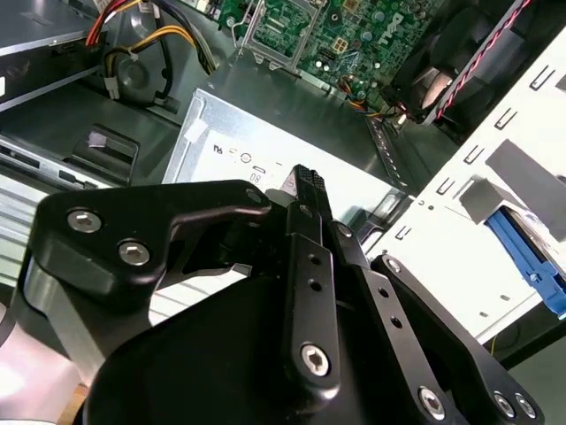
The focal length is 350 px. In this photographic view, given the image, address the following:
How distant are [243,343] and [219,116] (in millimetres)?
153

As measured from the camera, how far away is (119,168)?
22.2 centimetres

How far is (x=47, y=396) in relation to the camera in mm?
371

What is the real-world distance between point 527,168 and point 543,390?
6.378ft

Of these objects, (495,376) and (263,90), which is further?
(263,90)

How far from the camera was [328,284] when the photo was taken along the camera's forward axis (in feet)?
0.285

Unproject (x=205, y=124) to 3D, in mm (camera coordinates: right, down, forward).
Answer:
(-44, -50, 201)

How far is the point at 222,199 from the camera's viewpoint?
104mm

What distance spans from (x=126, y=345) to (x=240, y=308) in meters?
0.025

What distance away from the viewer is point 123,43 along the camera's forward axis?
318mm

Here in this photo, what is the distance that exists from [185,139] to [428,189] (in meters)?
0.144

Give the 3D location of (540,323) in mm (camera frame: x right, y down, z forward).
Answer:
(1227, 534, 1639)

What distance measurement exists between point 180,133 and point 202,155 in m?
0.018

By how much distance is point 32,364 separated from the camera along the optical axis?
370 mm

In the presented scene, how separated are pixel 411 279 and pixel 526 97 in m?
0.120

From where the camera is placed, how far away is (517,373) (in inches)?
71.01

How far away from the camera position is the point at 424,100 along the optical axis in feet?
0.710

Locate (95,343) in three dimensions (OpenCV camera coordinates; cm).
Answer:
(-3.4, 2.4, 6.3)

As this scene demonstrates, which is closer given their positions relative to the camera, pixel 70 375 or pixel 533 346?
pixel 70 375

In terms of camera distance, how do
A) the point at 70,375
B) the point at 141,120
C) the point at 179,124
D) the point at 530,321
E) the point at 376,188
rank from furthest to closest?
the point at 530,321, the point at 70,375, the point at 179,124, the point at 141,120, the point at 376,188

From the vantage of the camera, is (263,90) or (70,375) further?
(70,375)

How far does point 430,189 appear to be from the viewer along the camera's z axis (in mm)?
197

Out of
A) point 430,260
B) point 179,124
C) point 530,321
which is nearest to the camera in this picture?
point 179,124
